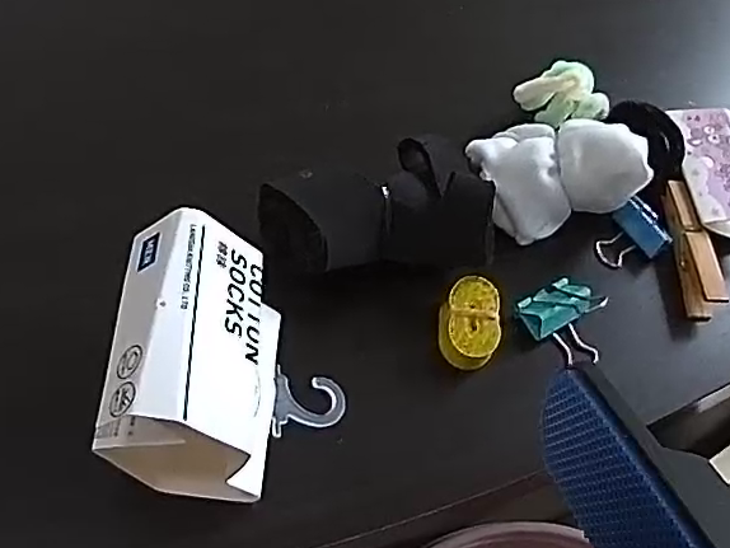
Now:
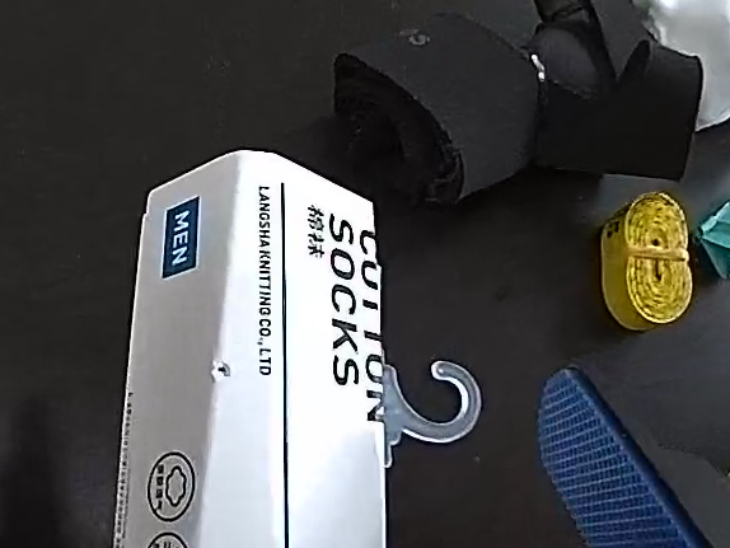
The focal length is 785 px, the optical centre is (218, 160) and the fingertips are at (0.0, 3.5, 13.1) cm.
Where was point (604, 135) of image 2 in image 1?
[432, 236]
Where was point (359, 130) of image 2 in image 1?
[271, 235]
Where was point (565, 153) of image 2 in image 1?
[405, 249]
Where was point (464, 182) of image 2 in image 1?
[328, 259]
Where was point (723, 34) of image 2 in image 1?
[532, 173]
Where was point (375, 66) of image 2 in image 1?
[279, 189]
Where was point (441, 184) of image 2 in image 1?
[312, 260]
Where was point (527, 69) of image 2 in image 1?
[377, 194]
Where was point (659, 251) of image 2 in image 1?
[475, 312]
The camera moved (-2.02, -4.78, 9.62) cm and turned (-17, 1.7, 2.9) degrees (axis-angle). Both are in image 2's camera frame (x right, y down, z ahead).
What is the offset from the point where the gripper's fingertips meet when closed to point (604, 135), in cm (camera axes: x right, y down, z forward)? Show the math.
Same point in image 1: (432, 236)
Lens distortion: too large to triangulate
Depth by eye ~ 15.2 cm
Right of the camera ~ 8.2 cm
Down from the camera ~ -0.5 cm
Offset = (right, down, depth) - fingertips = (8.2, -0.5, 15.2) - (0.0, 3.5, 13.1) = (8.2, -4.0, 2.1) cm
Between the fingers? no
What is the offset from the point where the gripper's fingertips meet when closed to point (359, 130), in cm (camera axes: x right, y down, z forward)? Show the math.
Same point in image 1: (271, 235)
Lens distortion: small
Without the rotation = (271, 235) rotated by (17, -1.7, -2.9) degrees = (246, -2)
Shift in y = -2 - 130 = -132 px
Pixels from centre = -2 - 160 = -162 px
Depth = (focal length * move down - pixels from centre * move ahead) / shift = (785 * (-4.78) - (-162) * 9.62) / (-132) = (-3752.3 - (-1558.44)) / (-132) = -2193.86 / (-132) = 16.6 cm
Right of the camera = (x - centre x) * depth / focal length = (359 - 218) * 16.6 / 785 = 3.0 cm
Down from the camera = (y - centre y) * depth / focal length = (130 - 160) * 16.6 / 785 = -0.6 cm
Offset = (right, down, depth) - fingertips = (3.0, -0.6, 16.6) - (0.0, 3.5, 13.1) = (3.0, -4.1, 3.5) cm
Between the fingers? no
